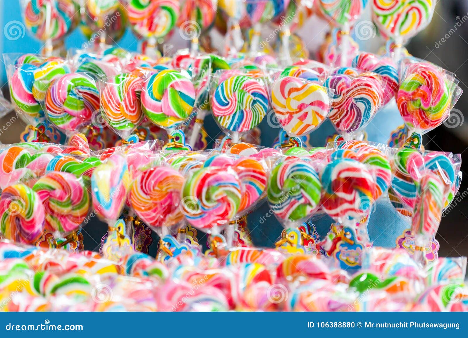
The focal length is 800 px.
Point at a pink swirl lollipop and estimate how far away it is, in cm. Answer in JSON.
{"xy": [158, 197], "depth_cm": 67.5}
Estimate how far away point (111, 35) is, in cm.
107.4
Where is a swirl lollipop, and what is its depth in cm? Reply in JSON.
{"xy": [425, 97], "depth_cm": 76.7}
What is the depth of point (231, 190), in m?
0.654
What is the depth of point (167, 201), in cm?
67.7
